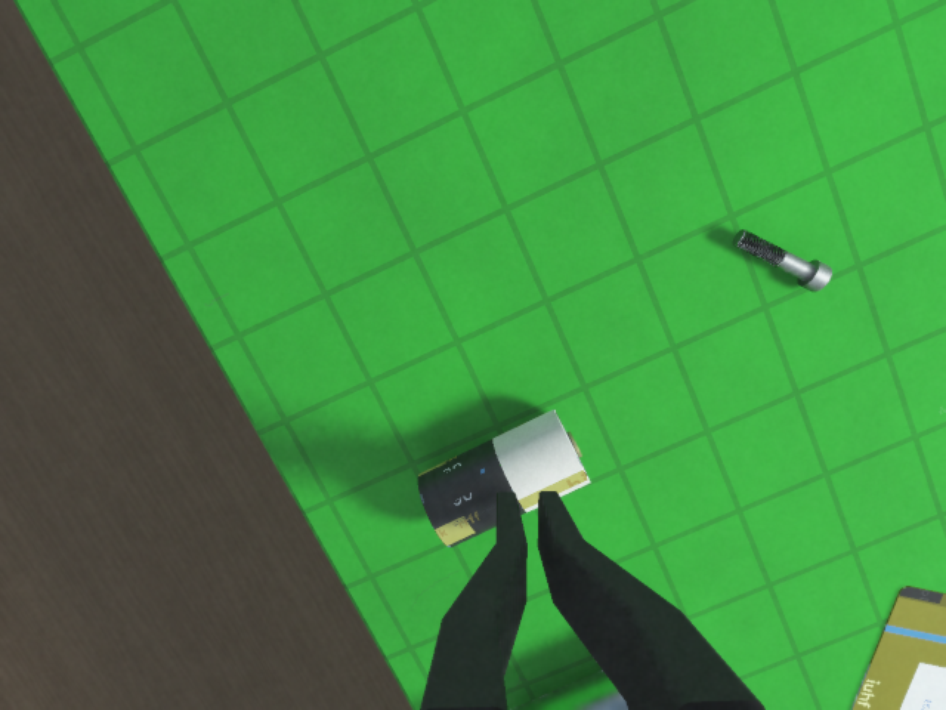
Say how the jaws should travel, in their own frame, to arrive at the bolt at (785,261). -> 3.3in to the right, 2.9in up, 1.1in forward.
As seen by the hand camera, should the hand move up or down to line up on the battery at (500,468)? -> Up.
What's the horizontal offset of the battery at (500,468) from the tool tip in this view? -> 0.3in to the left.
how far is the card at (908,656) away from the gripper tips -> 6.7in.
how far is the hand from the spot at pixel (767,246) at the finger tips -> 4.4in.
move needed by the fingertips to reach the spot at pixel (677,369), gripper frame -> 2.2in to the right, 1.4in up, 1.4in forward.
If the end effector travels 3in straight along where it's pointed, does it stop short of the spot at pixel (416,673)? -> No.
